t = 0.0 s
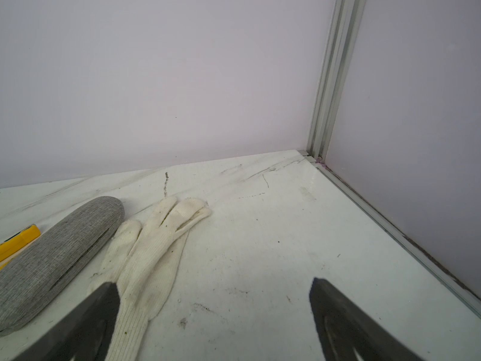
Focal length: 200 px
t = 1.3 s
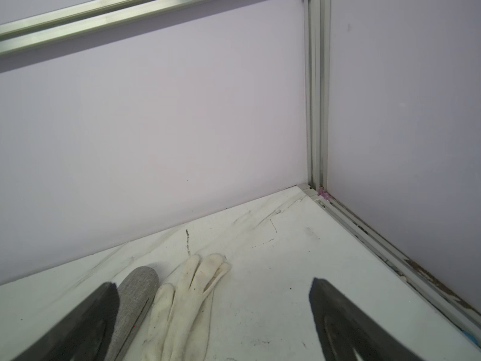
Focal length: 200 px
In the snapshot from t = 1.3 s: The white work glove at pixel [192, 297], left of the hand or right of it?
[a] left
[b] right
a
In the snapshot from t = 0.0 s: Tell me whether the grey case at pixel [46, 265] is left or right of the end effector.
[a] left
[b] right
a
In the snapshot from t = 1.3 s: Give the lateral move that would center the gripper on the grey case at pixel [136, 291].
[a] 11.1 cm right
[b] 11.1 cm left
b
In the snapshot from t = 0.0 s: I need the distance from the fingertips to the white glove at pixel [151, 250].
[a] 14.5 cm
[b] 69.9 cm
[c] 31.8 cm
a
